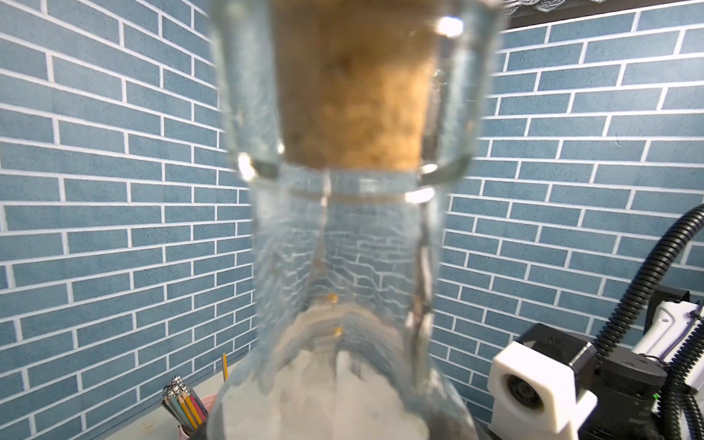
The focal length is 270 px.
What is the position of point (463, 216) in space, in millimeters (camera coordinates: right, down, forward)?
(271, -4, 681)

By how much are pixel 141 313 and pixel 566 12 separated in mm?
1023

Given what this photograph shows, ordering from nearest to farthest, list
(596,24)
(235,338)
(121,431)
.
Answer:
(121,431), (596,24), (235,338)

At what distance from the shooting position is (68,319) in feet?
1.39

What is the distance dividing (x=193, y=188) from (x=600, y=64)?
2.811 feet

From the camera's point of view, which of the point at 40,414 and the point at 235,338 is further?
the point at 235,338

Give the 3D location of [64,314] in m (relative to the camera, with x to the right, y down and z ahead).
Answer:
(-0.492, 0.151, 0.417)

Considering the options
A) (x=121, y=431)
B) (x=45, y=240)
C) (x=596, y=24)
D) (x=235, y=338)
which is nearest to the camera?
(x=45, y=240)

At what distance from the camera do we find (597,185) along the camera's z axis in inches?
22.46

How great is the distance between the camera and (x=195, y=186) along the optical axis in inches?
23.70

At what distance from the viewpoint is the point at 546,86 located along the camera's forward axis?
600 millimetres

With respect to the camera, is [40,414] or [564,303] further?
[564,303]

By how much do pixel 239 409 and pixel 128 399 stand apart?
0.69 metres

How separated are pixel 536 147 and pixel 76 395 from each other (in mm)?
1016

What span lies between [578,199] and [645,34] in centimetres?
27.8

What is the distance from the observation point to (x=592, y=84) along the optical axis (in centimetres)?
56.9

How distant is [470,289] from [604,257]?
258mm

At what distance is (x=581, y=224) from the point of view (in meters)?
0.58

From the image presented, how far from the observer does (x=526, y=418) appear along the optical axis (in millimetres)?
144

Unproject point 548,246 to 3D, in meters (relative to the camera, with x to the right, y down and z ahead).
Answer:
(0.428, 0.057, 0.609)

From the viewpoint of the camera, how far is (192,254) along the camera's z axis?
0.61 m

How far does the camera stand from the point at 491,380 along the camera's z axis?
0.492 feet

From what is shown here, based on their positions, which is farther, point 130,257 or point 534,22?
point 534,22
